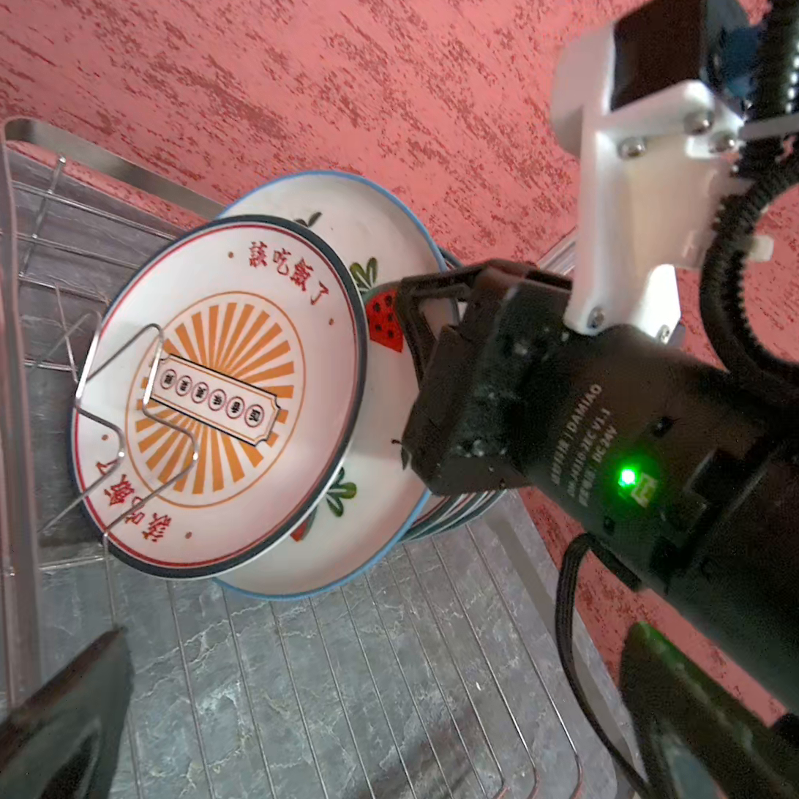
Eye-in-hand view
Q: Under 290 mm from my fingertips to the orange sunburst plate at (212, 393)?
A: yes
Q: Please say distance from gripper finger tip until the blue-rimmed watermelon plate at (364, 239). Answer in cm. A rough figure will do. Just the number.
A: 21
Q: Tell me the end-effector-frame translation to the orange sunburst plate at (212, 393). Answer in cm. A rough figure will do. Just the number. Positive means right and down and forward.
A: -8, 4, 17
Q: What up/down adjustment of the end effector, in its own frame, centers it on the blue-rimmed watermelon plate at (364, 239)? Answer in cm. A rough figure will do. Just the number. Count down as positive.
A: -3
